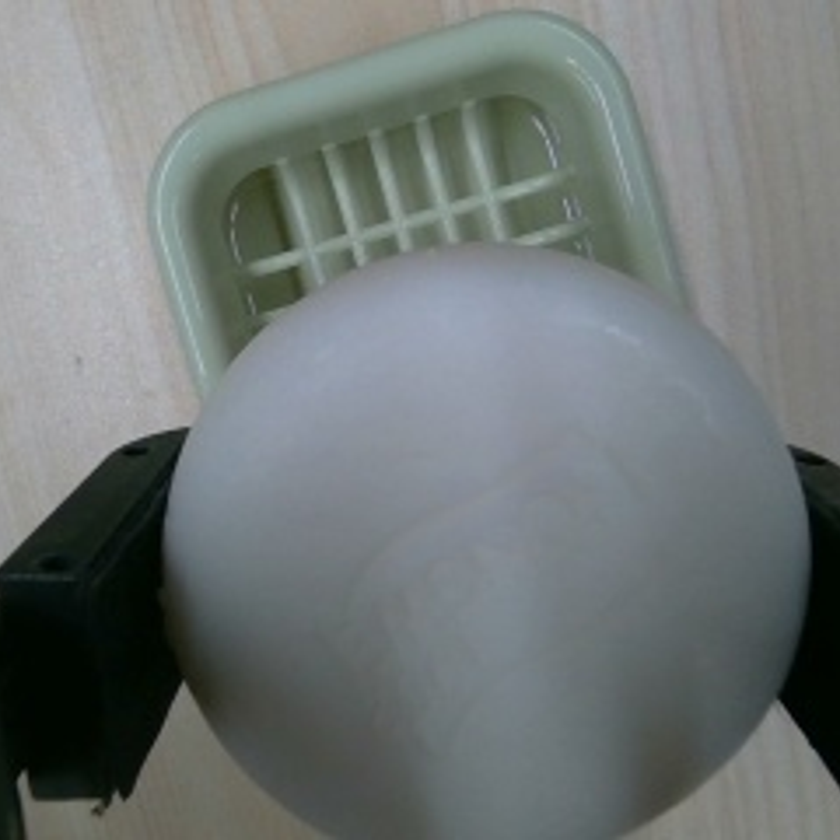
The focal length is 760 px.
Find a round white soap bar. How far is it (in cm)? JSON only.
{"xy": [484, 568], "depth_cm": 6.6}
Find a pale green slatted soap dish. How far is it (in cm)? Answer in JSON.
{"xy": [460, 138], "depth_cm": 13.9}
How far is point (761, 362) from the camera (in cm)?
16.3
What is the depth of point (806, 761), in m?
0.176
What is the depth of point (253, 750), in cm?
7.4
